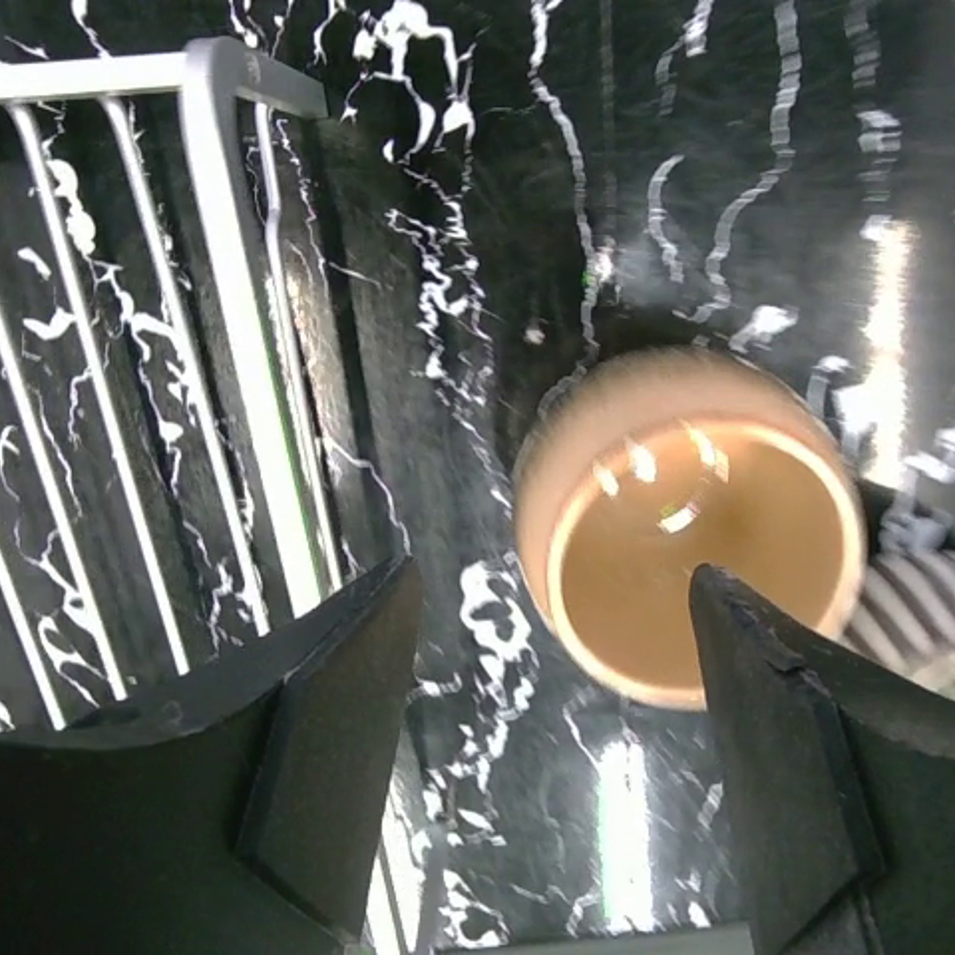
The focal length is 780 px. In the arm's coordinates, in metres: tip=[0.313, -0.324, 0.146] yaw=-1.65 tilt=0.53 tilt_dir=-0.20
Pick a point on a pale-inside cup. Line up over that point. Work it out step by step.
Pale-inside cup: pixel (725, 492)
Spot straight below the gripper: (541, 471)
Gap right in the image ≈ 0.067 m
Gap up in the image ≈ -0.027 m
Image right, in the arm's axes = (cos(yaw), sin(yaw)) = (cos(-1.65), sin(-1.65)) = (-0.079, -0.997)
Image up, in the arm's axes = (-sin(yaw), cos(yaw)) = (0.997, -0.079)
Move = gap right × image right + gap up × image up = 0.067 × (-0.079, -0.997) + (-0.027) × (0.997, -0.079) = (-0.032, -0.065) m
Target = tip + move = (0.313, -0.324) + (-0.032, -0.065) = (0.281, -0.389) m
Length of the move = √((-0.032)² + (-0.065)²) = 0.072 m
Already lined up (within 0.02 m)? 0.072 ≥ 0.02, so no
